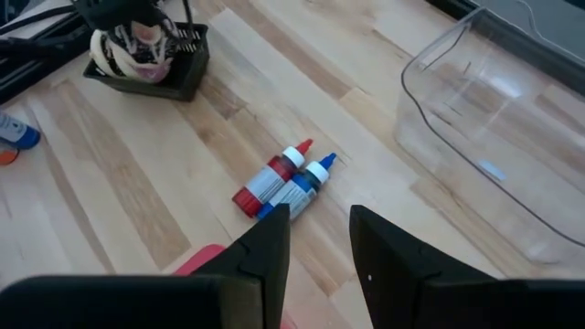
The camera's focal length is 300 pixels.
The spot at pixel (86,287) is how far from the camera, in inches? Digits only.
=> 1.4
Looking at this photo, what's the depth of the spot at pixel (73,239), in inches? Digits only.
=> 15.0
Range to the spot at pixel (401,214), in inches? Digits only.
=> 13.7
What distance is the spot at pixel (60,86) from the camera at, in inches? Digits only.
=> 19.2
Between the spot at pixel (239,269) and the spot at pixel (60,86), what's the distance, in inches? Digits only.
=> 23.0
Let me know the depth of the spot at pixel (159,152). (in inches) Digits only.
=> 16.4
Could you figure out which of the spot at pixel (239,269) and the spot at pixel (357,41) is farther away?
=> spot at pixel (357,41)
